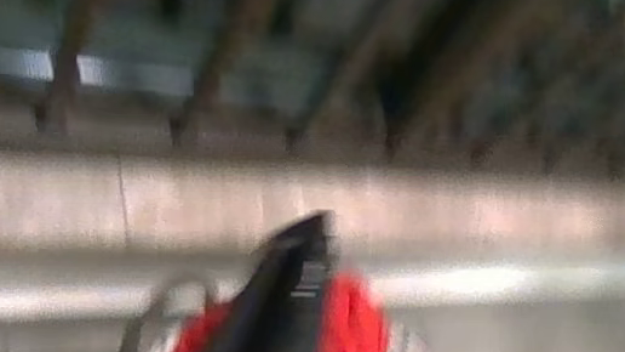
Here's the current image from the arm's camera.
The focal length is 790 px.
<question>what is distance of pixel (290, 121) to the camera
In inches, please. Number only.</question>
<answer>37</answer>
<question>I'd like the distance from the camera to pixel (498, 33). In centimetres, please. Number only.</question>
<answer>82</answer>
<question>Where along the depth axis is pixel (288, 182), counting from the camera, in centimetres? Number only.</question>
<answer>95</answer>
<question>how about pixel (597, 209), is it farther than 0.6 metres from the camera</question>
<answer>Yep.</answer>
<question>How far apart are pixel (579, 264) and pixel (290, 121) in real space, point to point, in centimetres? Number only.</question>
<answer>59</answer>
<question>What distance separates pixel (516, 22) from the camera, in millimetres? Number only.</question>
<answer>824</answer>
